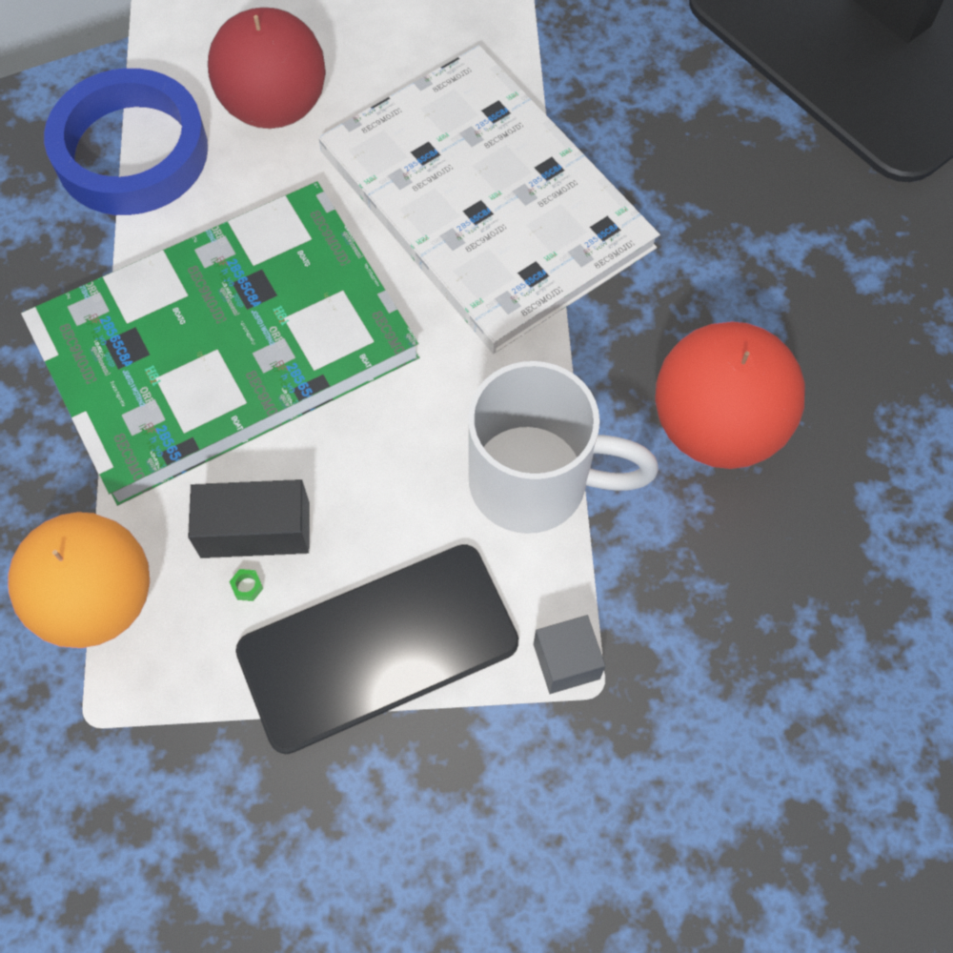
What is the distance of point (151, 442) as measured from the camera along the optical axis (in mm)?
707

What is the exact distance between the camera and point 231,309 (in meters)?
0.743

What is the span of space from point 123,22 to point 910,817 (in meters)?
0.917

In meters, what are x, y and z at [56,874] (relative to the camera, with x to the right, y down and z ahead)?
(-0.217, 0.206, 0.630)

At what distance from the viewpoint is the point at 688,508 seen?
0.713 m

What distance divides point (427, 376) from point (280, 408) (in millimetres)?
93

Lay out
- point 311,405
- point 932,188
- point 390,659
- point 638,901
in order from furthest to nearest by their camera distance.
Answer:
point 932,188
point 311,405
point 390,659
point 638,901

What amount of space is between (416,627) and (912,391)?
0.337 metres

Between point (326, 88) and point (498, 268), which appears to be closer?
point (498, 268)

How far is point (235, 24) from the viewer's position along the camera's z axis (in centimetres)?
76.9

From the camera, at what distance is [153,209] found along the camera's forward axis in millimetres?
793

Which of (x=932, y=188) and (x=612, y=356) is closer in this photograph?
(x=612, y=356)

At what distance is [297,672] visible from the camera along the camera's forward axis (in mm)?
664

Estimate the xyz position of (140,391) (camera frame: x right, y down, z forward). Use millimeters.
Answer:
(-199, -51, 720)

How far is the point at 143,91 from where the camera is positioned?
2.663 feet

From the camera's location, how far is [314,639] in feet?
2.202

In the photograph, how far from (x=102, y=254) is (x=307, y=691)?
0.322 metres
